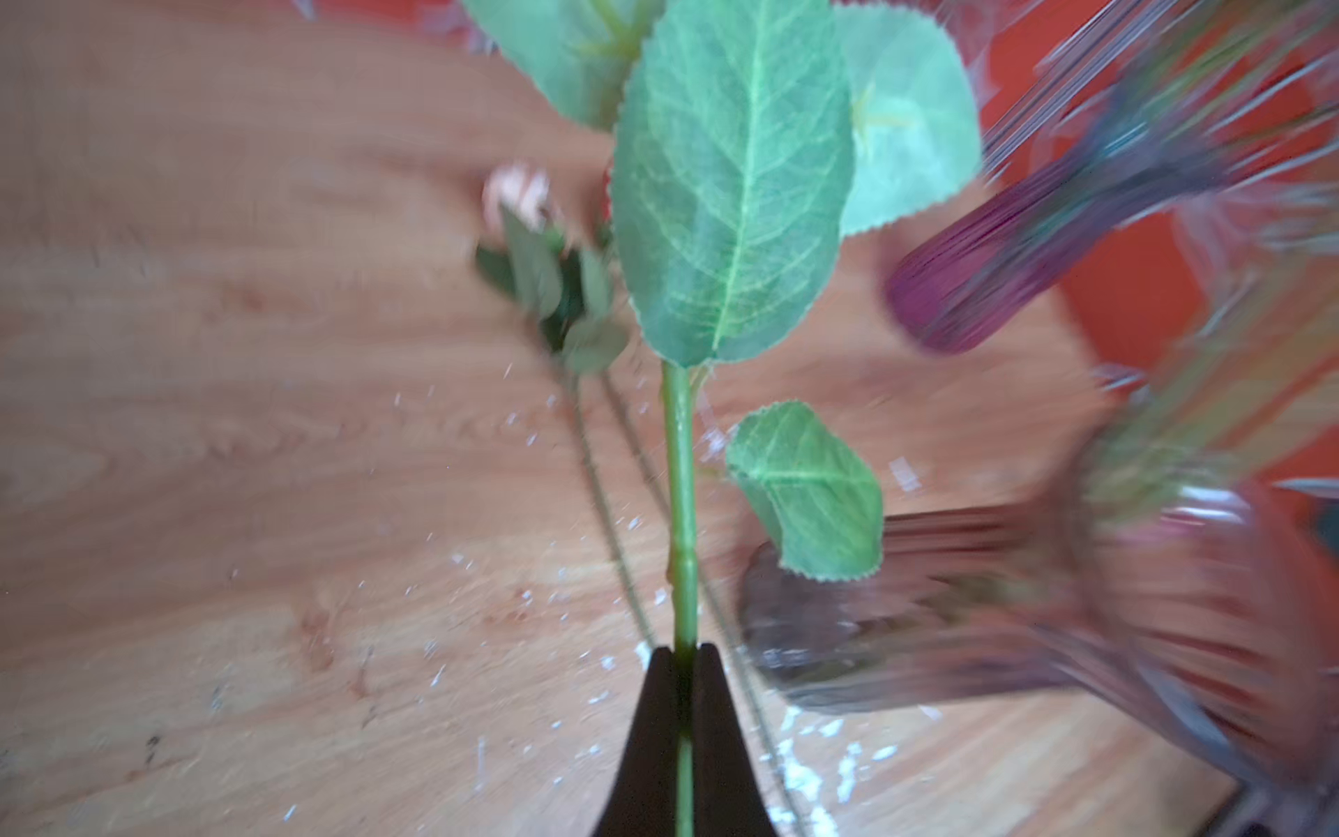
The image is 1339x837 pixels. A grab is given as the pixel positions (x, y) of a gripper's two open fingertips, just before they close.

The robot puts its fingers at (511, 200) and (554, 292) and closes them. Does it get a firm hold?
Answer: No

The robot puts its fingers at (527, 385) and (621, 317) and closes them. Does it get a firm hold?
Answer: No

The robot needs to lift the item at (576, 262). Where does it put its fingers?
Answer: [[501, 311], [612, 269]]

